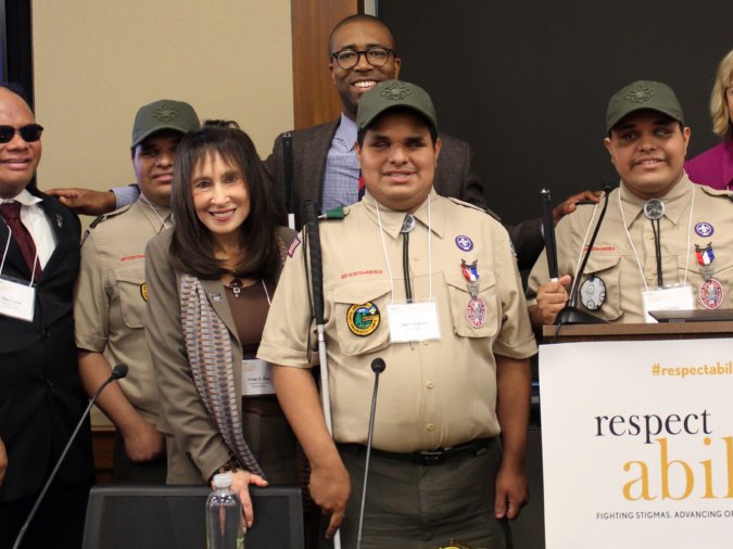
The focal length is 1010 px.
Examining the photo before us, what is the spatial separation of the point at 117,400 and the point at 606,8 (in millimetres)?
2395

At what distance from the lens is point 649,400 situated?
78.4 inches

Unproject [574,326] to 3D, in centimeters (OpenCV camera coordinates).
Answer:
(42, 10, 203)

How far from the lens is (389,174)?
2.56 metres

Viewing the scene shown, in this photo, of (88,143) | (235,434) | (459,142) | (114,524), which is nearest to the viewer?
(114,524)

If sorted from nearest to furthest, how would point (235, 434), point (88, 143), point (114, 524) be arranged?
1. point (114, 524)
2. point (235, 434)
3. point (88, 143)

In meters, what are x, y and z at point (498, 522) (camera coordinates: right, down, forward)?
(0.33, 0.62, 2.54)

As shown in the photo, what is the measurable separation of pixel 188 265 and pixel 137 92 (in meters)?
1.65

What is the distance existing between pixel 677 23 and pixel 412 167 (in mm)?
1864

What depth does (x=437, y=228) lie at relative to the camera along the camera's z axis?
8.47 ft

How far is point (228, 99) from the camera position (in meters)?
3.99

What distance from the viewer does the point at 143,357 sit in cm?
301

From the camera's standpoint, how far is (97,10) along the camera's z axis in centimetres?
409

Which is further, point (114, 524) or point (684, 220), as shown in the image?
point (684, 220)

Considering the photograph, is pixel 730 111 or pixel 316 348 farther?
pixel 730 111

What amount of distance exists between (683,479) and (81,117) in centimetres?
294

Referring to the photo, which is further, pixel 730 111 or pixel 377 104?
pixel 730 111

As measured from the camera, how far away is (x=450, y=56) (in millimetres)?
4061

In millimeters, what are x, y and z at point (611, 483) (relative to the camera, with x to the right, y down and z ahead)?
(484, 412, 1987)

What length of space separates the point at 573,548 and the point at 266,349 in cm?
91

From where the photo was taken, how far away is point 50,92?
412cm

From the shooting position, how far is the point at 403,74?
13.5 ft

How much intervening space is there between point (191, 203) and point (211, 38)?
1.53 m
